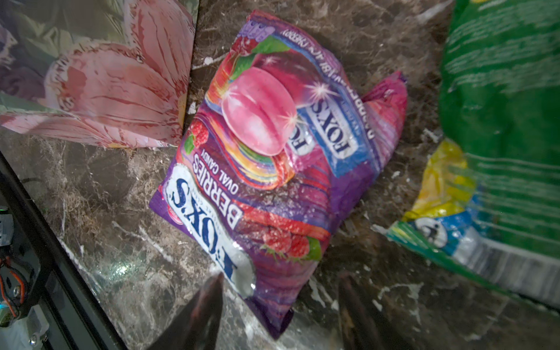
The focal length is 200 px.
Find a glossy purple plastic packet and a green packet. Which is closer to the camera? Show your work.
Glossy purple plastic packet: pixel (286, 147), depth ≈ 8.6 cm
Green packet: pixel (481, 222), depth ≈ 6.4 cm
Comparison: 6.4 < 8.6
Answer: green packet
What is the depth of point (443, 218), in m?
0.072
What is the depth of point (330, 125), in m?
0.080
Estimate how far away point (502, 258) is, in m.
0.062
